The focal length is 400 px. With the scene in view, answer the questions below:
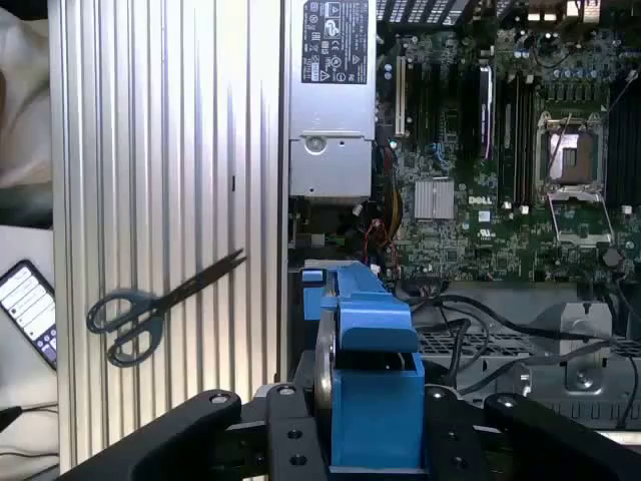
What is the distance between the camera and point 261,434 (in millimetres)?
103

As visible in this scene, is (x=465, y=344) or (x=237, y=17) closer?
(x=465, y=344)

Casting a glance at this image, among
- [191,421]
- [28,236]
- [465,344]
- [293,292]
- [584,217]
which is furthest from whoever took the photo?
[28,236]

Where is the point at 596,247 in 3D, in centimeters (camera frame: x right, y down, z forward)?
(31.6, 0.1, 44.8)

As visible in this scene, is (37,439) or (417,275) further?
(37,439)

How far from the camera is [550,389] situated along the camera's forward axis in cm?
37.5

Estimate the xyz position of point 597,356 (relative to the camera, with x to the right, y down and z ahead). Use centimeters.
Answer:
(26.5, 10.5, 37.4)

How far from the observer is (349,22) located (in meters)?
0.30

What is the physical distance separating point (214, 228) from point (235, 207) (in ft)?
0.12

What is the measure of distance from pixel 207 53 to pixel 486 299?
0.44m

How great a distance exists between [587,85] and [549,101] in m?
0.05

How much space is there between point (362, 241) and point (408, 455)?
298 mm

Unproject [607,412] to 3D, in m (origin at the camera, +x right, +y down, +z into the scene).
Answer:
(0.276, 0.160, 0.376)

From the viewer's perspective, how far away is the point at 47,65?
51.3 cm

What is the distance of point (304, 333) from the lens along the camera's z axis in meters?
0.33

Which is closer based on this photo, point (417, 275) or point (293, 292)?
point (293, 292)

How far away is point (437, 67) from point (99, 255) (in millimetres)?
447

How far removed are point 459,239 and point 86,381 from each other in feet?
1.56

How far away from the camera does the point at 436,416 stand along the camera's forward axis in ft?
0.34

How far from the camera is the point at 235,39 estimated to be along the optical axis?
46.3cm

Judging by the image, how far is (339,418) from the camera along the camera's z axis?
102 millimetres

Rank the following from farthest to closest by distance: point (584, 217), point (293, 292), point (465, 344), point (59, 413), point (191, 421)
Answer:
1. point (59, 413)
2. point (584, 217)
3. point (465, 344)
4. point (293, 292)
5. point (191, 421)

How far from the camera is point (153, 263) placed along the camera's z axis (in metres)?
0.47
